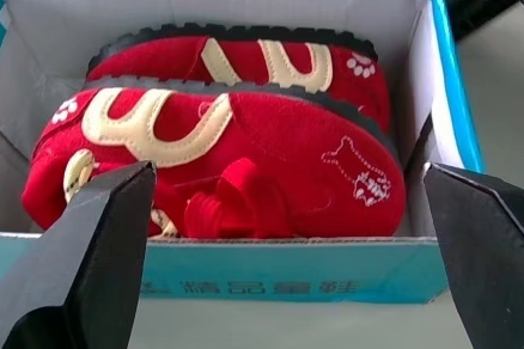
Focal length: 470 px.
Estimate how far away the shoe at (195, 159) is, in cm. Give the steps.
True size ~ 14.7 cm
Edge pixels: (34, 154), (400, 167)
Size in pixels = sqrt((400 - 34)**2 + (167 - 154)**2) = 366 px
Distance = focal length * true size / size in pixels = 470 * 14.7 / 366 = 18.9 cm
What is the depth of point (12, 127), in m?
0.237
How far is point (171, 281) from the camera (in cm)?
20.8
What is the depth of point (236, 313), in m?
0.229
